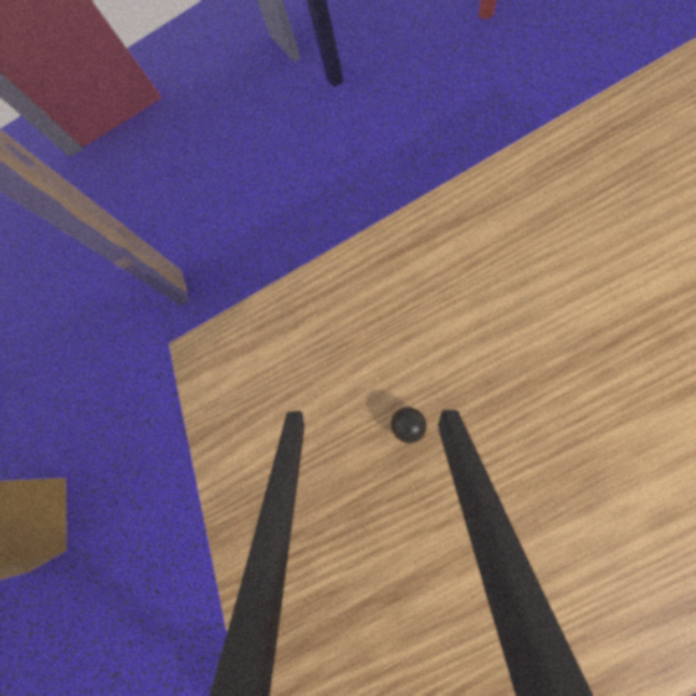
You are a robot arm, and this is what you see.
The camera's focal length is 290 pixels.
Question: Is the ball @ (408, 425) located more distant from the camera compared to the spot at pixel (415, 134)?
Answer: no

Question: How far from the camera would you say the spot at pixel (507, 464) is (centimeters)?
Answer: It's about 29.8 cm away.

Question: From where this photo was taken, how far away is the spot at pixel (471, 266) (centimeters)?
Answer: About 38.9 cm.

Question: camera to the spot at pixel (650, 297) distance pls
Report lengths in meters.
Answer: Roughly 0.321 m from the viewpoint.

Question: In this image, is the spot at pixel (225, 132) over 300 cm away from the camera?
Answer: no

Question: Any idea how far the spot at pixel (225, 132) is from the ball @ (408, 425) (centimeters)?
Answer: Straight line: 228.6 cm.

